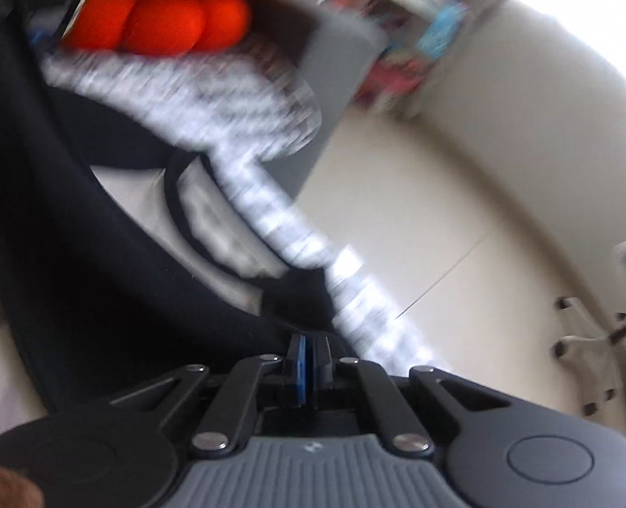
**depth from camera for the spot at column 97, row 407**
About 2.4 inches from the camera.

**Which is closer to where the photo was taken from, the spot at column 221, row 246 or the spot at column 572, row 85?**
It looks like the spot at column 221, row 246 is nearer.

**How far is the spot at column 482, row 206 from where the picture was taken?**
60.7 inches from the camera.

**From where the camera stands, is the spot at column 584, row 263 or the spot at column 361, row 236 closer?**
The spot at column 361, row 236 is the nearer one.

